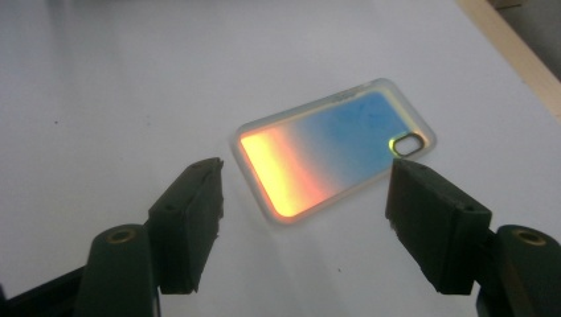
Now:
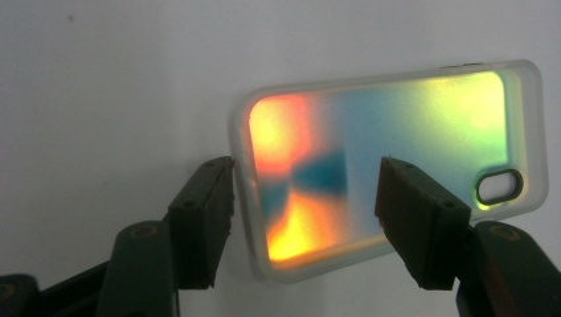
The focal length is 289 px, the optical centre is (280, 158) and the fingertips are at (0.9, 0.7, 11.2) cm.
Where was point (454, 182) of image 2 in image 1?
[380, 150]
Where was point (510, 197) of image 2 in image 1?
[419, 148]
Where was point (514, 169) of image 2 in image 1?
[412, 133]
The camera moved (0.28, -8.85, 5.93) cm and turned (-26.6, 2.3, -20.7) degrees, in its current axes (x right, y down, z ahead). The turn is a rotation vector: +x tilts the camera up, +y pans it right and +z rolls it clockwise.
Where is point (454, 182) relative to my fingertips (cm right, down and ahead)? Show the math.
Match in image 1: (380, 150)
Lens distortion: small
Corrected for the turn = (380, 150) rotated by (26.6, -2.3, 20.7) degrees = (398, 48)
Disparity in y = 48 - 182 = -134 px
Pixels from centre = 48 - 158 = -110 px
Depth = (focal length × move down - pixels from centre × move ahead) / disparity = (289 × (-8.85) - (-110) × 5.93) / (-134) = (-2557.65 - (-652.3)) / (-134) = -1905.35 / (-134) = 14.2 cm
Right of the camera = (x - centre x) × depth / focal length = (454 - 280) × 14.2 / 289 = 8.5 cm
Down from the camera = (y - centre y) × depth / focal length = (182 - 158) × 14.2 / 289 = 1.2 cm
Offset = (right, down, depth) - fingertips = (8.5, 1.2, 14.2) - (0.9, 0.7, 11.2) = (7.6, 0.5, 3.0) cm
Between the fingers? no
